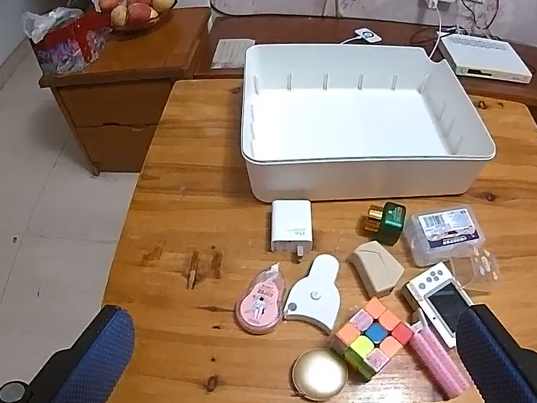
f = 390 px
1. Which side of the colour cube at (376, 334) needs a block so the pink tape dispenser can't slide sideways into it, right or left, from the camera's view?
left
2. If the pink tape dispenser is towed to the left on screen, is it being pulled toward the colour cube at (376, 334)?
no
